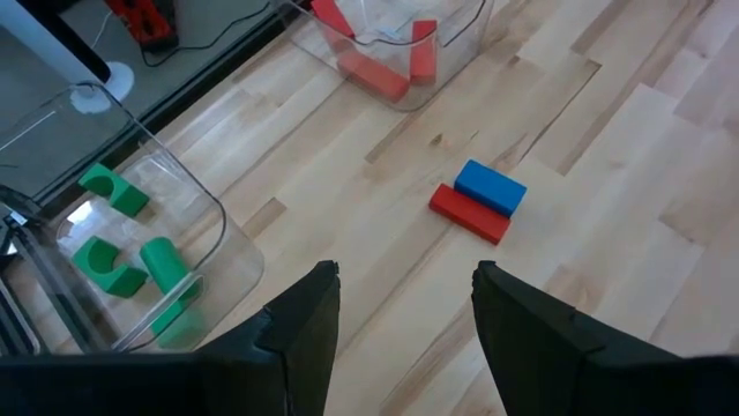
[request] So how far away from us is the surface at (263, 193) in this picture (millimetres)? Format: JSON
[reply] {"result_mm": 407}
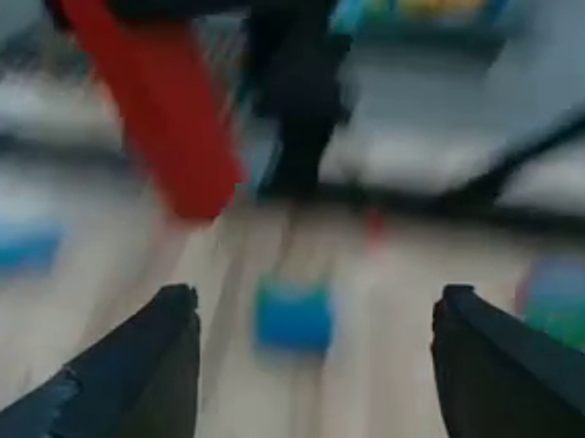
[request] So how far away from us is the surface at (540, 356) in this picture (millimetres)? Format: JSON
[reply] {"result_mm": 81}
